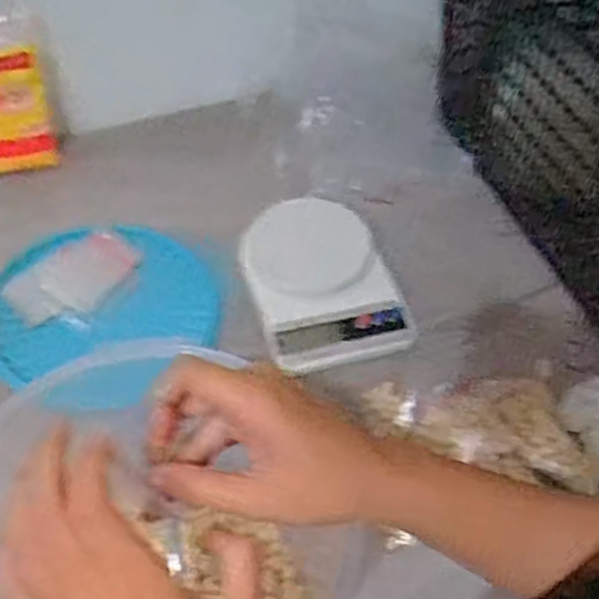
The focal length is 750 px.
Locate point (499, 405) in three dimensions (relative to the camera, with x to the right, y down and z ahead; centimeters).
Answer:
(16.4, 8.7, 61.5)

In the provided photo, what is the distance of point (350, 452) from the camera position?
33.4cm

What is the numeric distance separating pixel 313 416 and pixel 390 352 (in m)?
0.346

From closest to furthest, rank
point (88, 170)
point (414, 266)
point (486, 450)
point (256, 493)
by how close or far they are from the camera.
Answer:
point (256, 493), point (486, 450), point (414, 266), point (88, 170)

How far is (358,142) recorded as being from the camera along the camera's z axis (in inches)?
33.26

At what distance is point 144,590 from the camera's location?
0.915 feet

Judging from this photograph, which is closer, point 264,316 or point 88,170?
point 264,316

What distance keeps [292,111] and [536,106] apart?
271mm

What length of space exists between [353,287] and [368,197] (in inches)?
6.56

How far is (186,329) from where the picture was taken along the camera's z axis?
0.664 m

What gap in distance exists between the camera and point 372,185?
82.5cm

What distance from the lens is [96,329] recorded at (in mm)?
673

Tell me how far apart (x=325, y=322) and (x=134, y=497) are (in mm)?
372

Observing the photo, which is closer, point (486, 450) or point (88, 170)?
point (486, 450)

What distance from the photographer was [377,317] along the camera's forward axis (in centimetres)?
68.6

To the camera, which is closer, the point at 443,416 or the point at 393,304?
the point at 443,416

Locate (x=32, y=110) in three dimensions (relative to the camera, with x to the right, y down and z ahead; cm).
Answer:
(-27.2, -19.1, 78.0)

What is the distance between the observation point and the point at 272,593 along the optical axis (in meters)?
0.491

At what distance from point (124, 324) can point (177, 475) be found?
37.3cm

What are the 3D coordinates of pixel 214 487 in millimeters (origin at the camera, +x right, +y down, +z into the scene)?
(-37, 82, 322)

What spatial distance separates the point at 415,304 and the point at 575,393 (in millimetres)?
160

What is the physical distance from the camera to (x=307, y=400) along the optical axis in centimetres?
33.5

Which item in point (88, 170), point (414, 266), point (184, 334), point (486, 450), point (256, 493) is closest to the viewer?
point (256, 493)
